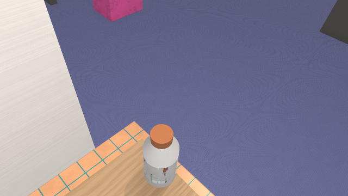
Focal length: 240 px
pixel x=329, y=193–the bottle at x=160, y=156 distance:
134.2 centimetres
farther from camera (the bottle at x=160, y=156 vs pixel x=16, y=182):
Pixel x=16, y=182
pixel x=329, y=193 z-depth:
127.6 centimetres
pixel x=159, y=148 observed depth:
31.2 centimetres
